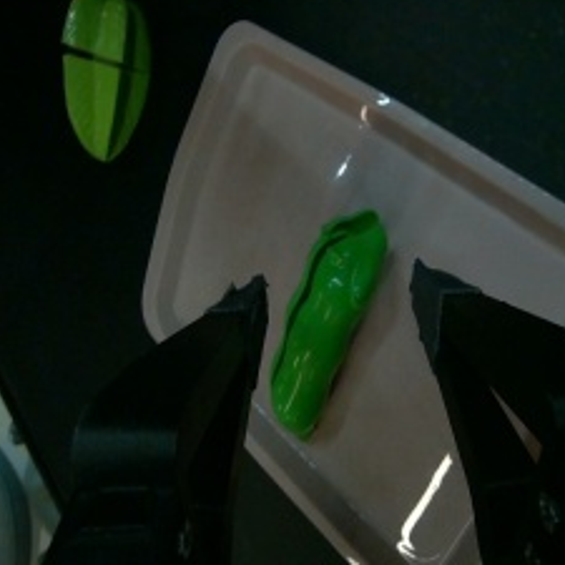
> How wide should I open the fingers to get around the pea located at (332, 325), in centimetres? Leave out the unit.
3.2
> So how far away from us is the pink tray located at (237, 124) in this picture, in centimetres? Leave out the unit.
23.4
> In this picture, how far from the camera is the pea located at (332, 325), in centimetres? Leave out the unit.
17.8
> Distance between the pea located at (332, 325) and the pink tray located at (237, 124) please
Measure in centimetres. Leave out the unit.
11.2
